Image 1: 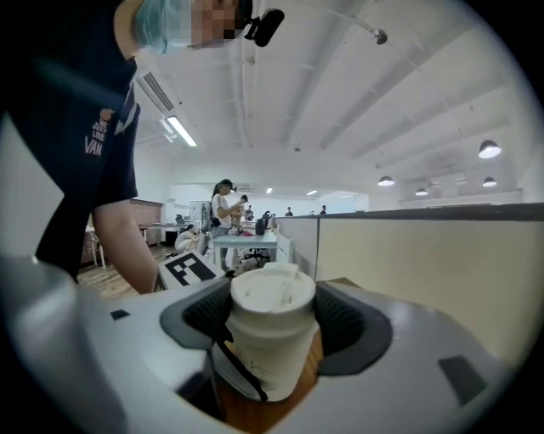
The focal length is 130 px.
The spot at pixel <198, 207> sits 17 feet from the camera.
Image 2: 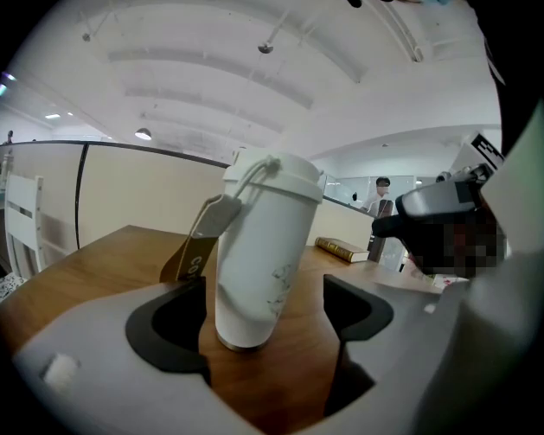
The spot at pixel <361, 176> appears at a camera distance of 12 feet.
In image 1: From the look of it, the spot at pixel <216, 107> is 7 feet from the camera.
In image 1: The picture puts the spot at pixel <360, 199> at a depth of 16 feet.
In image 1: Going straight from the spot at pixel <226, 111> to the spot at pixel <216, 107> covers 1 foot.
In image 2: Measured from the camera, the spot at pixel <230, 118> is 11 feet away.
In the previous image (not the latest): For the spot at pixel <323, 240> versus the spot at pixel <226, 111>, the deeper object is the spot at pixel <226, 111>.
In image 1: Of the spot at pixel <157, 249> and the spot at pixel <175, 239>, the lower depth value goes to the spot at pixel <157, 249>.
